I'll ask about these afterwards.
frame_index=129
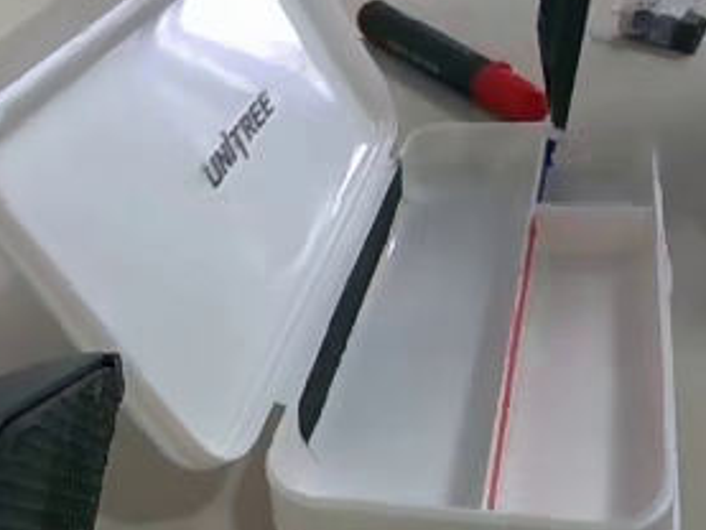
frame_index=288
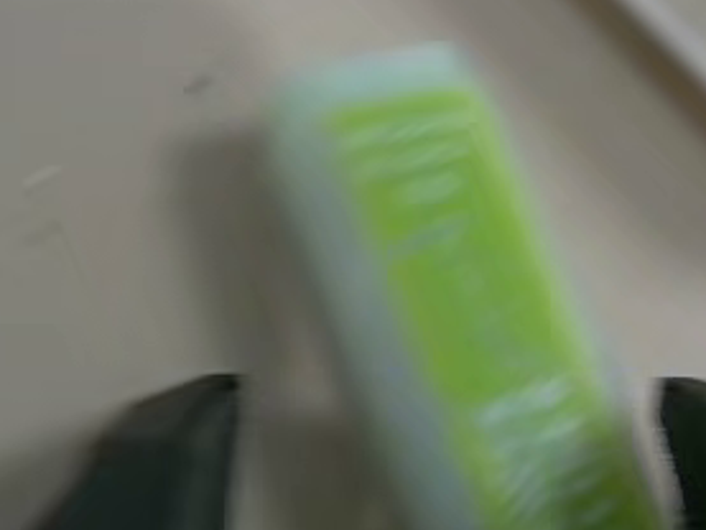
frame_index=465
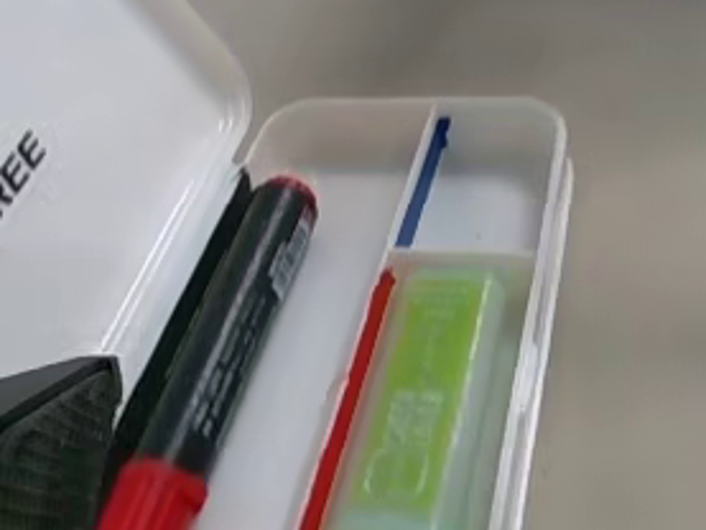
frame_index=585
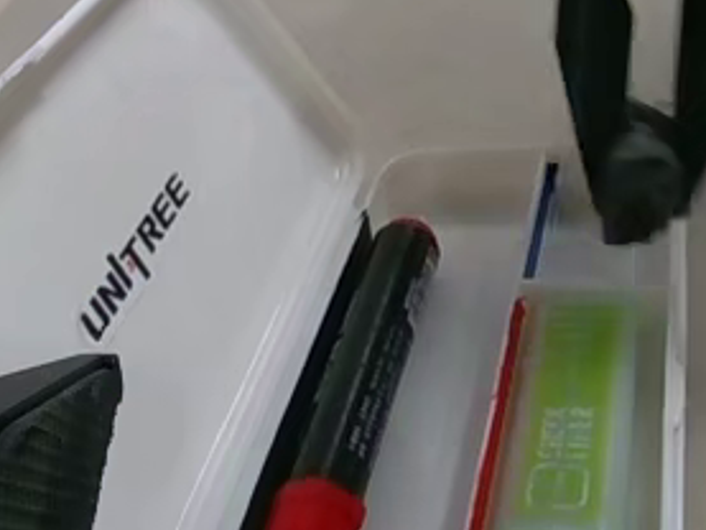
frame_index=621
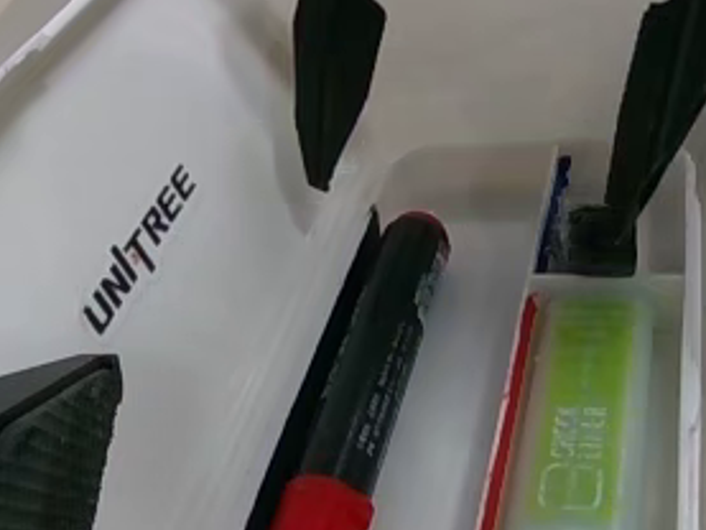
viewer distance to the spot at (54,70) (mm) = 214
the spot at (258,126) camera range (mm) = 269
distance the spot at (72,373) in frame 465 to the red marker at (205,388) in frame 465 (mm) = 132
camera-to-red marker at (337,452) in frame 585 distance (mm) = 220
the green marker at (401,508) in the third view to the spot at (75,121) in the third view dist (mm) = 123
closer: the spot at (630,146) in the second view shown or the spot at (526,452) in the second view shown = spot at (526,452) in the second view shown
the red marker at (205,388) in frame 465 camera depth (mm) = 226
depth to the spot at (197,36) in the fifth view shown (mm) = 258
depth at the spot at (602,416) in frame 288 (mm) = 96
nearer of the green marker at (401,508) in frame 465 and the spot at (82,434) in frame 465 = spot at (82,434) in frame 465
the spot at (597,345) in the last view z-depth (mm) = 224
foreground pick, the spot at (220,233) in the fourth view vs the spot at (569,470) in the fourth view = spot at (569,470) in the fourth view
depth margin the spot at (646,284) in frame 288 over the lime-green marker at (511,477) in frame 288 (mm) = 38
